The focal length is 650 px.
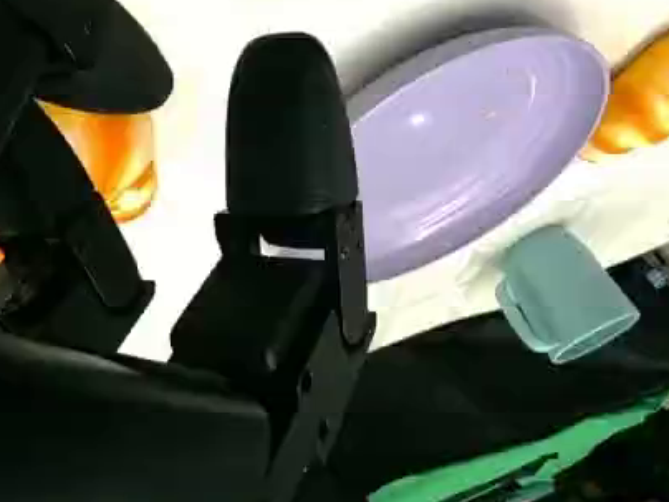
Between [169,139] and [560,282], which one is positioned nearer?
[169,139]

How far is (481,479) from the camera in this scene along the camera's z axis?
3.301ft

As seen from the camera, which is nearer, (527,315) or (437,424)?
(527,315)

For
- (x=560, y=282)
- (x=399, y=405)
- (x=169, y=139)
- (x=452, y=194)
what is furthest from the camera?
(x=399, y=405)

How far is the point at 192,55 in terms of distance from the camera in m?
0.253

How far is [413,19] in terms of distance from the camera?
29.0cm

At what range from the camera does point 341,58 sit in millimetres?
291

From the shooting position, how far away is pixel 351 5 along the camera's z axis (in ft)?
0.883

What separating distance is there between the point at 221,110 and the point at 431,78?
10.1 cm

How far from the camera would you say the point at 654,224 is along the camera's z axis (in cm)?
68.0

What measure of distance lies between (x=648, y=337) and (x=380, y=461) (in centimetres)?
54.6

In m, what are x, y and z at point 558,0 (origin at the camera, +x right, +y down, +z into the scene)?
(0.107, -0.120, 0.321)

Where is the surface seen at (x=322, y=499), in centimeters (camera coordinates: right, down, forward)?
(-1.6, 30.2, 78.4)

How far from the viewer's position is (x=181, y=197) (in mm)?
315

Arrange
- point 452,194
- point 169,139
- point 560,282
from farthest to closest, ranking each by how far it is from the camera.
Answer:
point 560,282 > point 452,194 > point 169,139

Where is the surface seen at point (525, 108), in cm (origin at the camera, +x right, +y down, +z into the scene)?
(10.4, -7.8, 36.5)

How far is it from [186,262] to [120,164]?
0.137m

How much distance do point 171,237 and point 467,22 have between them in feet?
0.589

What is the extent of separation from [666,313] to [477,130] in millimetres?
937

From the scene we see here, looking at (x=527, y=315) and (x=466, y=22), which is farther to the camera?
(x=527, y=315)

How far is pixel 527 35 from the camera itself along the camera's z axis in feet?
0.947

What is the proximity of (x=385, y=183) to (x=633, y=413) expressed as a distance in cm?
97.0

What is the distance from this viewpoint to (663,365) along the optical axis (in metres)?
1.093
